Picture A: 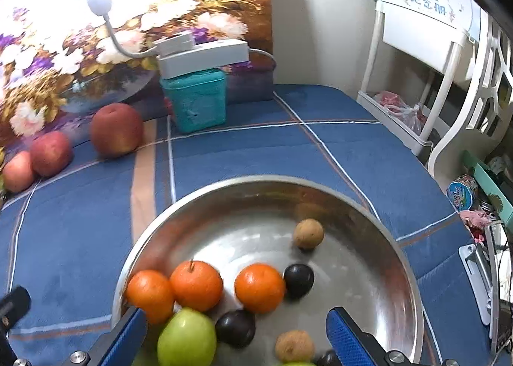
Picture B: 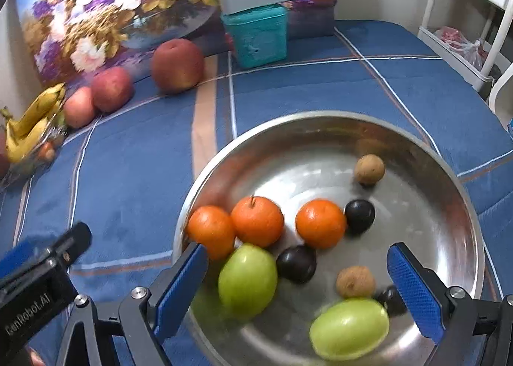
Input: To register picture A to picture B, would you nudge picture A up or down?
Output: up
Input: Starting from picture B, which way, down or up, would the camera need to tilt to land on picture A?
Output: up
